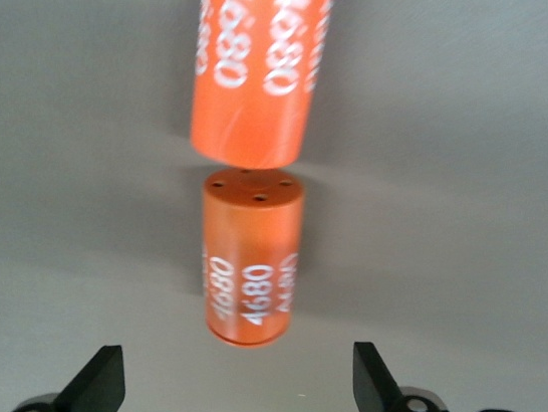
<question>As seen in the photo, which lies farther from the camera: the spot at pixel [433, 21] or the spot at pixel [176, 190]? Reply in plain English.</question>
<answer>The spot at pixel [176, 190] is farther.</answer>
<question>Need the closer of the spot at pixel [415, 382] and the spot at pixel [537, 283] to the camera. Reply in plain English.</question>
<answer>The spot at pixel [537, 283] is closer.</answer>
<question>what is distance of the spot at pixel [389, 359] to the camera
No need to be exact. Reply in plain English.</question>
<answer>It's 26 cm away.</answer>
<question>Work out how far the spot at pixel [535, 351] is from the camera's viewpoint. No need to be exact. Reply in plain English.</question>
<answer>It's roughly 25 cm from the lens.</answer>
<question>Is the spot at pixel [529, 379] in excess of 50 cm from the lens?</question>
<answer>no</answer>
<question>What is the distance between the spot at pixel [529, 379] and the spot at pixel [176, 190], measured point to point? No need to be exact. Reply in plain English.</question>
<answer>Just about 26 cm.</answer>
